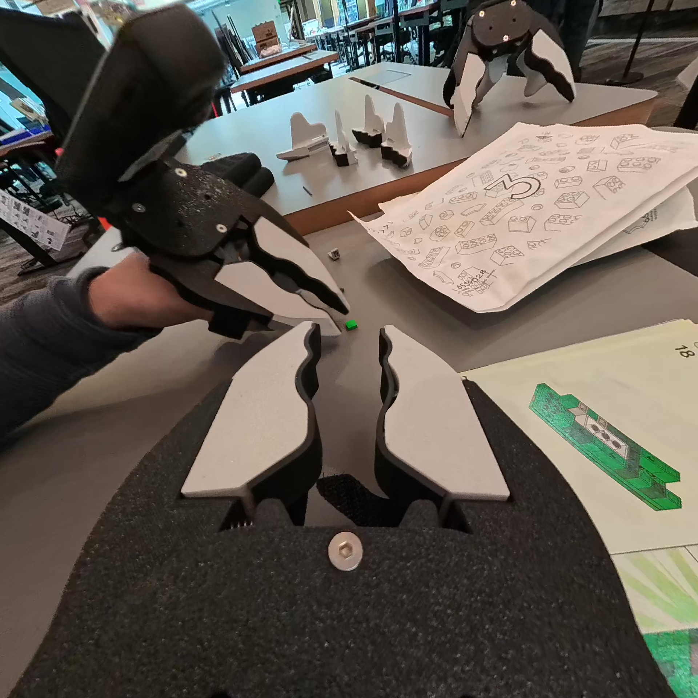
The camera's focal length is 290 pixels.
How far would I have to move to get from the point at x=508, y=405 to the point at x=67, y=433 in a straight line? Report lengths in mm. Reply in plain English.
Roughly 325 mm.
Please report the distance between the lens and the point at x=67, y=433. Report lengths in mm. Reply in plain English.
Its depth is about 234 mm.
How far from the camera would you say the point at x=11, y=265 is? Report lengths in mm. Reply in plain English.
Approximately 2810 mm.
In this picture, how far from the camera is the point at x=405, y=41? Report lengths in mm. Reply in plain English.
I'd say 3882 mm.
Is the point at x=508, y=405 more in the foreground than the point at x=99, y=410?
yes
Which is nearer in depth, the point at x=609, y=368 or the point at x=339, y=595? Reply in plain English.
The point at x=339, y=595 is closer.
